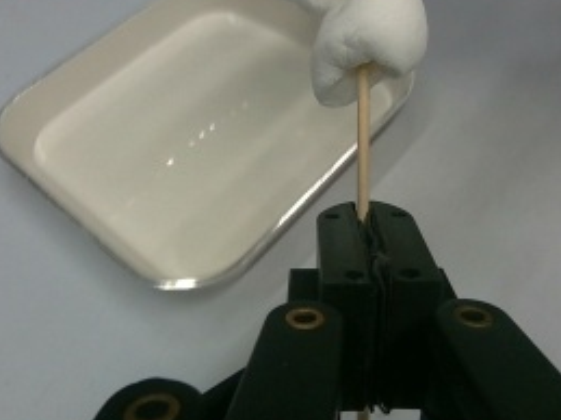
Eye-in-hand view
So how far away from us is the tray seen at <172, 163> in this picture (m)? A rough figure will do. The tray seen at <172, 163> is at a depth of 0.22 m.
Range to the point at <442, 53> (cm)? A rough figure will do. In this image, the depth of the point at <442, 53> is roughly 23 cm.
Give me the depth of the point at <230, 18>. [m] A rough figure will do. The point at <230, 18> has a depth from the camera of 0.27 m.
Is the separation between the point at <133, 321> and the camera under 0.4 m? Yes
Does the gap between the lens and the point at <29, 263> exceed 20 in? No
